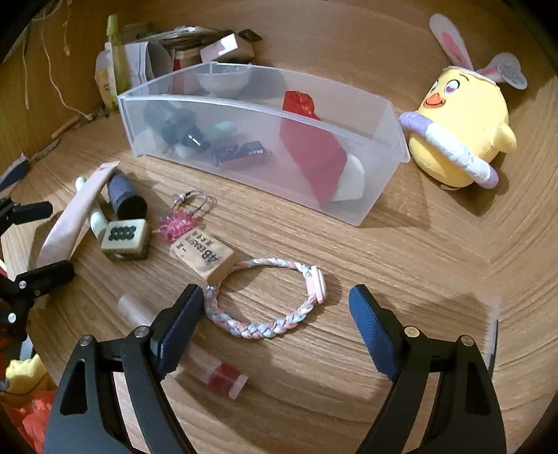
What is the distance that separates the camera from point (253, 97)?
260 mm

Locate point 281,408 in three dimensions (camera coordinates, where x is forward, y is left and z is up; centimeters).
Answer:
(8.6, -0.3, -9.2)

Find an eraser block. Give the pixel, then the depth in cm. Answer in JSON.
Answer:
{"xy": [202, 256], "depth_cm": 12.0}

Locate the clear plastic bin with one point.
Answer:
[349, 206]

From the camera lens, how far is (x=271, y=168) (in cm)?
15.7

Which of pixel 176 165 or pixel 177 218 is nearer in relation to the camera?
pixel 177 218

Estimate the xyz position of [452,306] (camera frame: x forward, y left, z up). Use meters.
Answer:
(0.127, -0.149, -0.062)

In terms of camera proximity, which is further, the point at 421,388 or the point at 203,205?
the point at 203,205

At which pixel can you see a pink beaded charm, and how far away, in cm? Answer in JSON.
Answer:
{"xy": [174, 227], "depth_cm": 14.5}

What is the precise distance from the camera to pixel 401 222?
0.178 metres

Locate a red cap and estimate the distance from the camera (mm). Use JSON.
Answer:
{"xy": [223, 378], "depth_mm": 82}

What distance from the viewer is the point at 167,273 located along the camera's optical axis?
12.7 centimetres

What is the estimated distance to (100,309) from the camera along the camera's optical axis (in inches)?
4.02

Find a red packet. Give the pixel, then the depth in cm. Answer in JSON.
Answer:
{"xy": [313, 157], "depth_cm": 13.5}

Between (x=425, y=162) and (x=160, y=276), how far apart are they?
0.978 feet

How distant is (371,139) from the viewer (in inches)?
9.69

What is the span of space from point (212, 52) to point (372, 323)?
414 millimetres

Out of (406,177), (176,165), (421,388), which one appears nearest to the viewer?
(421,388)

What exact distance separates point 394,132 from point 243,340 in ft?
0.593

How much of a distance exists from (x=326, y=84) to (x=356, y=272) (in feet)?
0.722

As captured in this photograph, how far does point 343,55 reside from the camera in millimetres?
257

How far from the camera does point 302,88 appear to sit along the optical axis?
9.00 inches

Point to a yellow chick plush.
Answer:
(460, 129)
